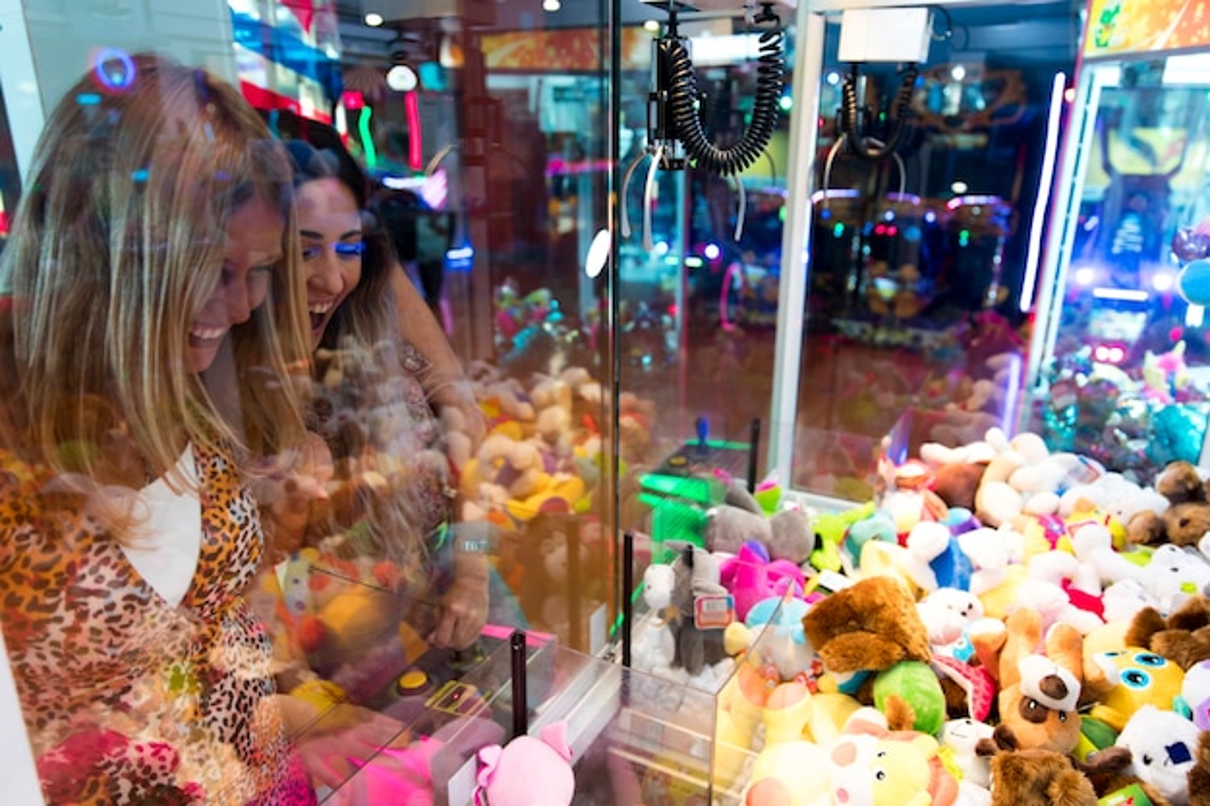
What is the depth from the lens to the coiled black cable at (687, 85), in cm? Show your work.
Edge pixels: (760, 6), (760, 156)
Real size across the line of sight ≈ 28.5 cm
Apparent size = 156 - 6 = 150 px
Focal length ≈ 820 px
Depth = focal length * real size / apparent size = 820 * 28.5 / 150 = 155.8 cm
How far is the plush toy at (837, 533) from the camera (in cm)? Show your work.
Edge pixels: (857, 505), (819, 572)
Real size across the line of sight ≈ 18.4 cm
Apparent size = sqrt((857 - 819)^2 + (572 - 505)^2) = 77 px
Depth = focal length * real size / apparent size = 820 * 18.4 / 77 = 195.9 cm
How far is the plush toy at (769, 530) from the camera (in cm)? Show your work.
Edge pixels: (707, 518), (814, 532)
Real size across the line of sight ≈ 24.6 cm
Apparent size = sqrt((814 - 707)^2 + (532 - 518)^2) = 108 px
Depth = focal length * real size / apparent size = 820 * 24.6 / 108 = 186.8 cm
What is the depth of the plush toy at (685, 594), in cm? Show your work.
Edge pixels: (693, 544), (691, 675)
Real size across the line of sight ≈ 25.3 cm
Apparent size = sqrt((693 - 691)^2 + (675 - 544)^2) = 131 px
Depth = focal length * real size / apparent size = 820 * 25.3 / 131 = 158.4 cm
